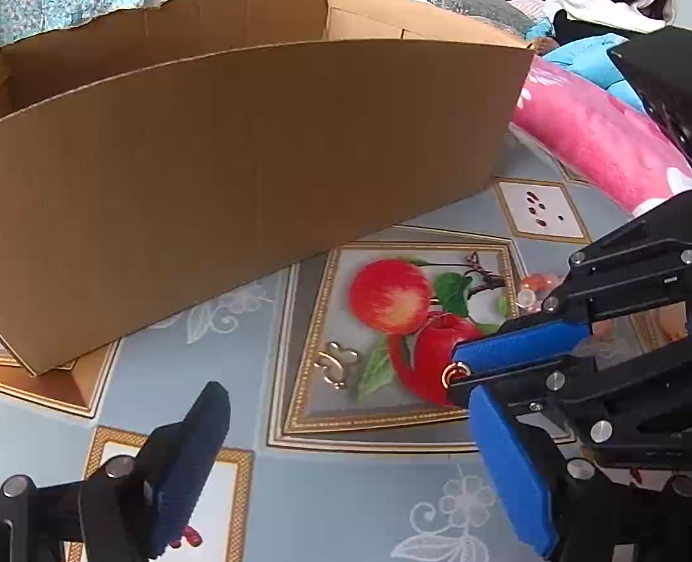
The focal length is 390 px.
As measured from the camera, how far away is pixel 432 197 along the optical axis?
23.2cm

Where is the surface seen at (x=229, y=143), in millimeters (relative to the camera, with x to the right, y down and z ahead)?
(-40, -47, 125)

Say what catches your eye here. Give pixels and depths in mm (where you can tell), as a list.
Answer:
- gold clover-shaped pendant [335, 363]: 165 mm
- pink blanket [600, 136]: 345 mm
- gold ring [455, 373]
- large open cardboard box [217, 149]: 124 mm

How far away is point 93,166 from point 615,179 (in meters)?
0.43

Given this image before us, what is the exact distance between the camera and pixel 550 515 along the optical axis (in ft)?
0.19

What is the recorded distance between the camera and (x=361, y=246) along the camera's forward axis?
0.21m

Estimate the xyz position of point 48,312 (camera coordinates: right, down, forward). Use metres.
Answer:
(-0.116, 0.011, 0.122)

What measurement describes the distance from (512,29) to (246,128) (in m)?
0.94

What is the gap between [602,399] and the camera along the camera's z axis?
0.10 meters

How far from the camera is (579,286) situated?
138 millimetres

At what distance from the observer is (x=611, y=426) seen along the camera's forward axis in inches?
3.55

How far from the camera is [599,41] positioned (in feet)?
1.93

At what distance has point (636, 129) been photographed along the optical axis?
0.39 m

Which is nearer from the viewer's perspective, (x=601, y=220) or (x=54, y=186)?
(x=54, y=186)

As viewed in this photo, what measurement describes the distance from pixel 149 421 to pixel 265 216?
0.320 feet

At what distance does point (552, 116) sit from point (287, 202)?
376 mm

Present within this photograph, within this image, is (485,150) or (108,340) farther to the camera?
(485,150)
